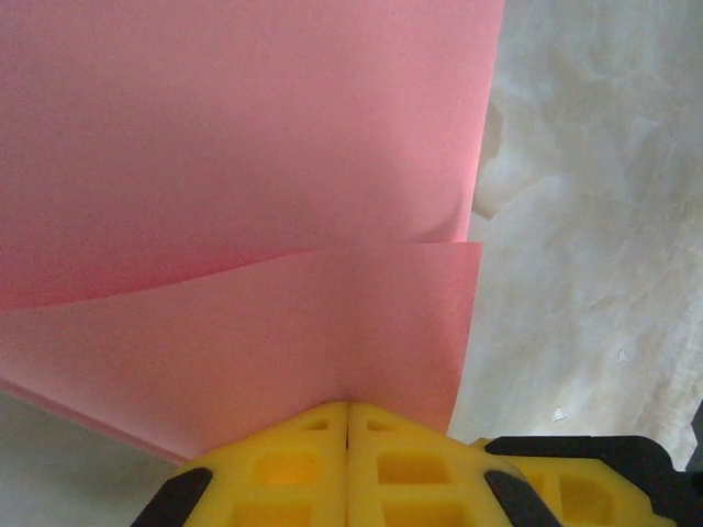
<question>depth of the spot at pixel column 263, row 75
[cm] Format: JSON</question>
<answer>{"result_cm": 6.3}</answer>
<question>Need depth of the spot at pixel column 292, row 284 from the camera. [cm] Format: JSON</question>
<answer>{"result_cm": 7.5}</answer>
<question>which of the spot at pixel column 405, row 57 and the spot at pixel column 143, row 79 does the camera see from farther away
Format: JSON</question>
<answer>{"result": "spot at pixel column 405, row 57"}</answer>
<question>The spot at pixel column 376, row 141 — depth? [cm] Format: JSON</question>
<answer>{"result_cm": 7.8}</answer>
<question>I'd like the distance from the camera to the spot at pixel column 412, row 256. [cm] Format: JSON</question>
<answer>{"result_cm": 8.9}</answer>
